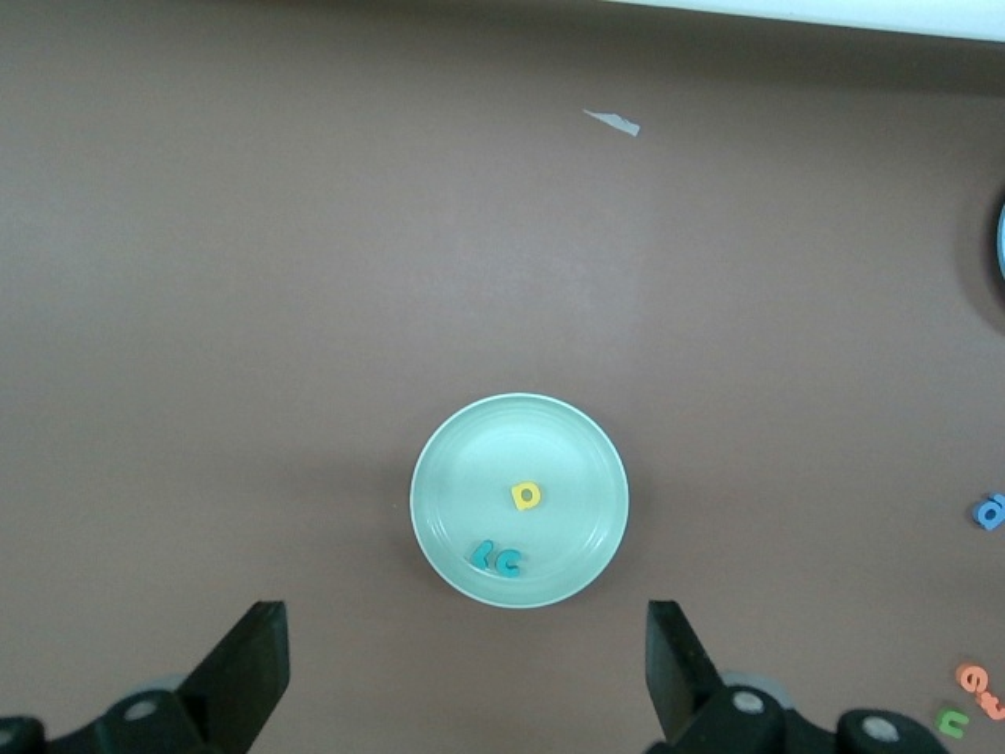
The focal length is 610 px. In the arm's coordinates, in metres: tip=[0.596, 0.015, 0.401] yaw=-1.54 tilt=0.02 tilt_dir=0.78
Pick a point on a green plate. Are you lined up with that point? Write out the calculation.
Green plate: pixel (507, 440)
Going straight down, the gripper lands at: (502, 419)
Offset right in the image ≈ 0.004 m
Offset up in the image ≈ -0.020 m
Image right, in the arm's axes = (cos(yaw), sin(yaw)) = (cos(-1.54), sin(-1.54)) = (0.031, -1.000)
Image up, in the arm's axes = (-sin(yaw), cos(yaw)) = (1.000, 0.031)
Move = offset right * image right + offset up * image up = 0.004 * (0.031, -1.000) + (-0.020) * (1.000, 0.031) = (-0.020, -0.005) m
Target = tip + move = (0.596, 0.015) + (-0.020, -0.005) = (0.576, 0.010) m
Length of the move = sqrt((-0.020)^2 + (-0.005)^2) = 0.021 m
Lined up (within 0.02 m)? 0.021 >= 0.02, so no
